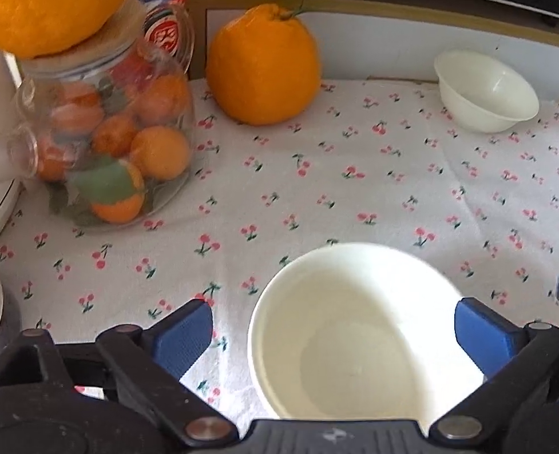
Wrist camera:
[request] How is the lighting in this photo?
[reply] Bright and fairly even
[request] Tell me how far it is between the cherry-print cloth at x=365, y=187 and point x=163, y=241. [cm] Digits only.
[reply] 15.6
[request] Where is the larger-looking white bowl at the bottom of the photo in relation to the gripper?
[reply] It is between the gripper's two blue-padded fingers.
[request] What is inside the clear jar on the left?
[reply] Several small orange fruits are inside the clear jar.
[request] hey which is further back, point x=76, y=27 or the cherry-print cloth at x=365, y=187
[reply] cherry-print cloth at x=365, y=187
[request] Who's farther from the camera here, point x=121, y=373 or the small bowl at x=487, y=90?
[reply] small bowl at x=487, y=90
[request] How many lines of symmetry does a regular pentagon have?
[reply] A regular pentagon has five lines of symmetry.
